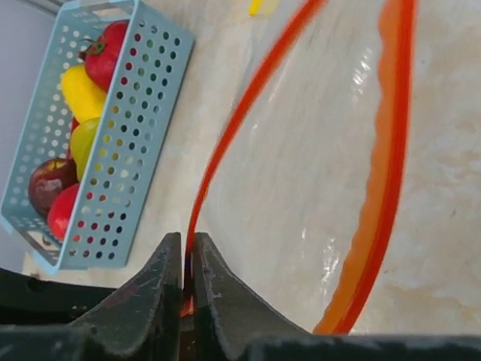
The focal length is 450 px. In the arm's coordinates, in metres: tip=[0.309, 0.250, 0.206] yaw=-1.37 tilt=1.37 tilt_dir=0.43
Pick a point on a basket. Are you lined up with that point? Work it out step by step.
Basket: at (142, 95)
Spot straight below the gripper: (428, 297)
Offset right in the picture ≈ -0.218 m
Offset up in the picture ≈ 0.219 m
Picture right, in the arm's axes = (cos(yaw), sin(yaw)) = (cos(-1.37), sin(-1.37)) = (0.199, -0.980)
Picture up, in the arm's axes = (-sin(yaw), cos(yaw)) = (0.980, 0.199)
Move = offset right · picture right + offset up · picture up = -0.218 · (0.199, -0.980) + 0.219 · (0.980, 0.199) = (0.171, 0.257) m
New position = tip + move = (0.309, 0.250) + (0.171, 0.257) = (0.480, 0.507) m
Distance to move = √(0.171² + 0.257²) = 0.309 m
Lined up (within 0.02 m)? 0.309 ≥ 0.02, so no
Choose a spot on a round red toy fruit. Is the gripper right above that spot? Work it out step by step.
Round red toy fruit: at (62, 207)
Spot straight below the gripper: (428, 297)
Offset right in the picture ≈ -0.320 m
Offset up in the picture ≈ 0.119 m
Picture right, in the arm's axes = (cos(yaw), sin(yaw)) = (cos(-1.37), sin(-1.37)) = (0.199, -0.980)
Picture up, in the arm's axes = (-sin(yaw), cos(yaw)) = (0.980, 0.199)
Move = offset right · picture right + offset up · picture up = -0.320 · (0.199, -0.980) + 0.119 · (0.980, 0.199) = (0.053, 0.337) m
New position = tip + move = (0.309, 0.250) + (0.053, 0.337) = (0.362, 0.587) m
Distance to move = √(0.053² + 0.337²) = 0.341 m
Lined up (within 0.02 m)? 0.341 ≥ 0.02, so no
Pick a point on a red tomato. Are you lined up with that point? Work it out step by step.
Red tomato: at (99, 55)
Spot straight below the gripper: (428, 297)
Offset right in the picture ≈ -0.269 m
Offset up in the picture ≈ 0.284 m
Picture right, in the arm's axes = (cos(yaw), sin(yaw)) = (cos(-1.37), sin(-1.37)) = (0.199, -0.980)
Picture up, in the arm's axes = (-sin(yaw), cos(yaw)) = (0.980, 0.199)
Move = offset right · picture right + offset up · picture up = -0.269 · (0.199, -0.980) + 0.284 · (0.980, 0.199) = (0.225, 0.320) m
New position = tip + move = (0.309, 0.250) + (0.225, 0.320) = (0.534, 0.570) m
Distance to move = √(0.225² + 0.320²) = 0.391 m
Lined up (within 0.02 m)? 0.391 ≥ 0.02, so no
